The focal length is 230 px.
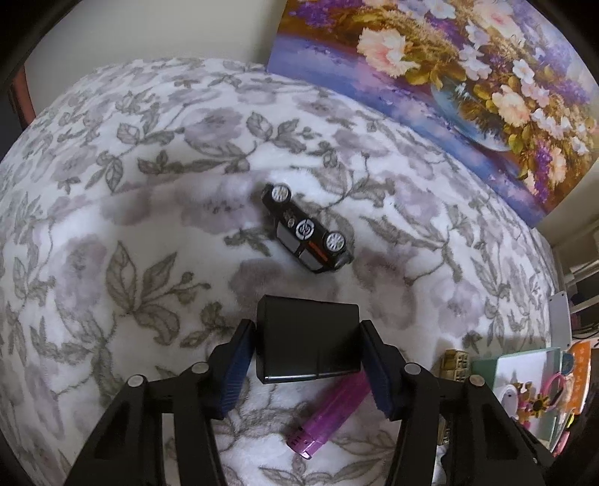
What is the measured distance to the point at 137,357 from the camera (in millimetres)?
105

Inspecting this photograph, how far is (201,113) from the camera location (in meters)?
0.188

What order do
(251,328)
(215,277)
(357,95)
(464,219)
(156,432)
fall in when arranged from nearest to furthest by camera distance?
1. (156,432)
2. (251,328)
3. (215,277)
4. (464,219)
5. (357,95)

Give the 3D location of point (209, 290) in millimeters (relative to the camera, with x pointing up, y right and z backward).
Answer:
(-17, -58, -133)

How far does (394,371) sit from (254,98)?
11.28 inches

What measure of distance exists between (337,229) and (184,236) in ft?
0.361

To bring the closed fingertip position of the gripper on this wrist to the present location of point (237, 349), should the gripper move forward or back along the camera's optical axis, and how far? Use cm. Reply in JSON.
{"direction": "back", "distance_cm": 4.5}

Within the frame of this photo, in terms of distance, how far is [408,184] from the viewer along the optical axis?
193 millimetres

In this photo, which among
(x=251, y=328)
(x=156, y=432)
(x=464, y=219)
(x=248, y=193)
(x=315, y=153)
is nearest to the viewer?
(x=156, y=432)

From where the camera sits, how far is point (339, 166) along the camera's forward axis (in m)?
0.196

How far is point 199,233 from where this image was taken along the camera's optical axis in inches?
5.67

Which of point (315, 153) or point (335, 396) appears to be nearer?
point (335, 396)

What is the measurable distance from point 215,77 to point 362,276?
31.7 centimetres

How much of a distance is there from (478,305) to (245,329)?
21.4cm

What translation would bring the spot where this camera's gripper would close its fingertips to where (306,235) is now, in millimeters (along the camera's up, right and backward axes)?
(51, 2, -1)

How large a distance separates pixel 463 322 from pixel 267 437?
0.187m

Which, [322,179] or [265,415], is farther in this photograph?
[322,179]

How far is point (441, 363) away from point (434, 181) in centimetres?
20.0

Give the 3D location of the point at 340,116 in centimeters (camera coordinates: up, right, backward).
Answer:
(17.8, 4.5, -23.4)

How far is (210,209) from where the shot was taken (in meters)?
0.152

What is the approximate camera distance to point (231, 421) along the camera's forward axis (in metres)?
0.107

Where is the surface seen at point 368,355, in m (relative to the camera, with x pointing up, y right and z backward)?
(-0.041, 0.029, -0.093)

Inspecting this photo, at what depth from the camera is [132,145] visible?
156 mm

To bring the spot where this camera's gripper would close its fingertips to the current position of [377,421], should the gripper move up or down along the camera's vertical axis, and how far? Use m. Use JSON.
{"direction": "down", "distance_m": 0.075}

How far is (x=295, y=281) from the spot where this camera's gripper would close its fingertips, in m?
0.030

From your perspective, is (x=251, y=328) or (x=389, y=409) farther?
(x=251, y=328)

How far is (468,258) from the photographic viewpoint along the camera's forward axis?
0.657 feet
